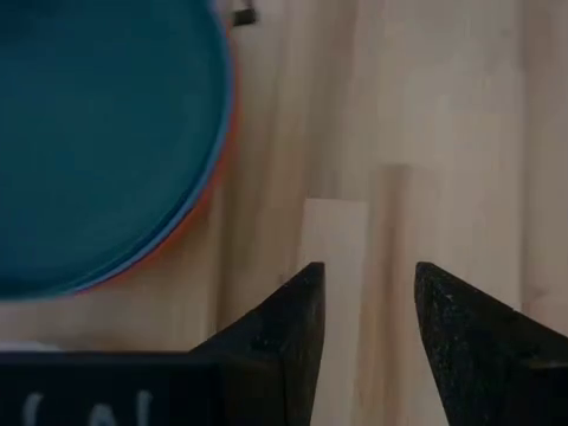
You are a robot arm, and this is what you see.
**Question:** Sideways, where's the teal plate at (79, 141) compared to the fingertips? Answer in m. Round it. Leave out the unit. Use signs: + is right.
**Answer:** -0.15

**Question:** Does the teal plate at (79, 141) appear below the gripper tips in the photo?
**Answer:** no

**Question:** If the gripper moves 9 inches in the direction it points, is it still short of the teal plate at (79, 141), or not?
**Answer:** no

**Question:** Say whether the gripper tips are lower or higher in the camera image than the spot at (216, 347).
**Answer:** higher

